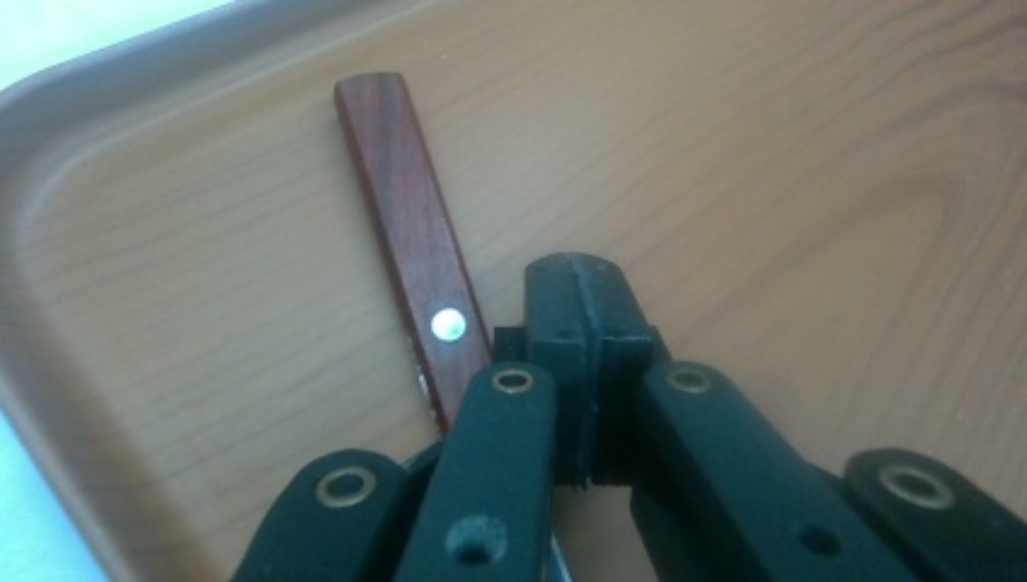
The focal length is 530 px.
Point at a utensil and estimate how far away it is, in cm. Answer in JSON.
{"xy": [412, 229], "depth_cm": 9.7}
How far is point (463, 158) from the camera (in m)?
0.130
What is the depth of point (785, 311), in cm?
13.4
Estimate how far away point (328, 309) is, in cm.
10.9
